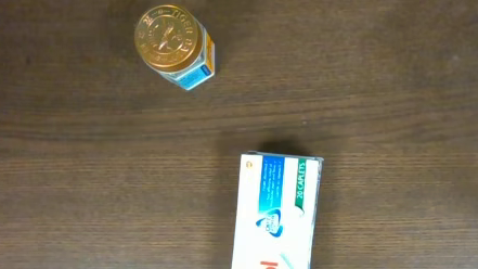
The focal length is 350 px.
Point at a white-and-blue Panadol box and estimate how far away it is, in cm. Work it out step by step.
Location: (279, 177)
Endpoints: (234, 246), (310, 253)
Size in the image = √((310 − 234)² + (253 − 246)²) = 76 px
Physical size ≈ 4.8 cm
Depth = focal length × physical size ÷ size in the image = 350 × 4.8 ÷ 76 = 22.1 cm
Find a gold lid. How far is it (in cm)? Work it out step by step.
Location: (168, 39)
Endpoints: (134, 39), (202, 39)
Size in the image = 202 − 134 = 68 px
Physical size ≈ 4.0 cm
Depth = focal length × physical size ÷ size in the image = 350 × 4.0 ÷ 68 = 20.6 cm
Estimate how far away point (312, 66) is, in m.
0.255
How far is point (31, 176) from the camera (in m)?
0.262
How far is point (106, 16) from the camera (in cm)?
26.4
